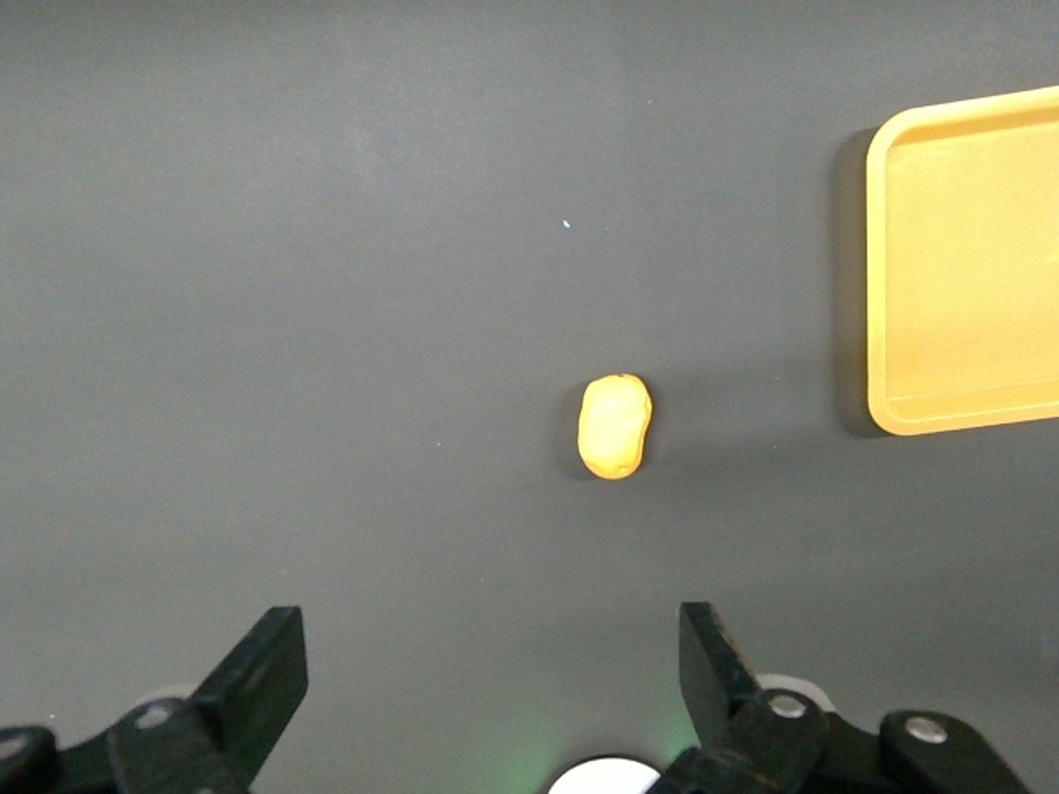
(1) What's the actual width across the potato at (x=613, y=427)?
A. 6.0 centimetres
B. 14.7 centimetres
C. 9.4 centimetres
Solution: A
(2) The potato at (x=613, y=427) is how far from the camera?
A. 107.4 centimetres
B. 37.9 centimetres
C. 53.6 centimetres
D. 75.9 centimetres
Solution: C
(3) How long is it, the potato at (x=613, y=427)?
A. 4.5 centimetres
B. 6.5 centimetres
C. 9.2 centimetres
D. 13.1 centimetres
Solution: C
